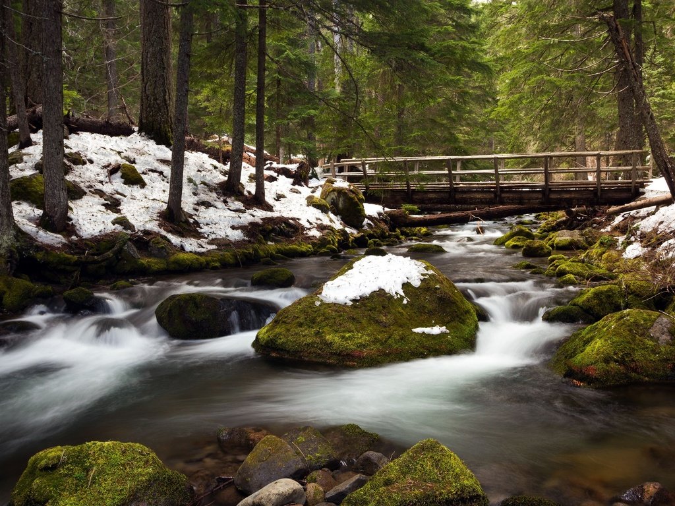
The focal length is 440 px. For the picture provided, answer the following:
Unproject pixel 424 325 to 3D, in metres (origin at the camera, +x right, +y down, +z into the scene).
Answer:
(1.17, 0.97, 5.91)

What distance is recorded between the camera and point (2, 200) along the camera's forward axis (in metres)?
7.57

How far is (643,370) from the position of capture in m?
4.67

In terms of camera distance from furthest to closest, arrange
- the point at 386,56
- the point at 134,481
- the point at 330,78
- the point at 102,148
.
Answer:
the point at 330,78 > the point at 102,148 > the point at 386,56 > the point at 134,481

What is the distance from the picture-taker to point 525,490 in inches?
125

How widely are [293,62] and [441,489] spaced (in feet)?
48.9

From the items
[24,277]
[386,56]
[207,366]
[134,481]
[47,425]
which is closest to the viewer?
[134,481]

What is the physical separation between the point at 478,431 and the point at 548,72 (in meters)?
16.5

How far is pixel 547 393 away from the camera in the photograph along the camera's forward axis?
4812 mm

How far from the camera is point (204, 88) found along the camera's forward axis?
46.3 ft

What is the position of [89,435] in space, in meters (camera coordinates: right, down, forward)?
(-2.45, 1.80, 4.35)

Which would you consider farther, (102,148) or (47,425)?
(102,148)

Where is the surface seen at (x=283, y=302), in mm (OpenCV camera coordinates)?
(-1008, 923, 8172)

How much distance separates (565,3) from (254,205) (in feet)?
43.0

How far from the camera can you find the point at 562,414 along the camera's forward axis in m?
4.36

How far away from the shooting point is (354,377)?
5.28 meters

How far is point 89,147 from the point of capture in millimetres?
12273

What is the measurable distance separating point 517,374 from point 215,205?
957 centimetres

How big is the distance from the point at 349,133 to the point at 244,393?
8895 mm

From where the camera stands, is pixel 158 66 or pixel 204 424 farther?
pixel 158 66

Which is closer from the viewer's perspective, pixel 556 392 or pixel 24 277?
pixel 556 392

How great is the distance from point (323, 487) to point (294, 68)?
15.1m

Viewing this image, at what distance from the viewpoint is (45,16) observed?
813 centimetres
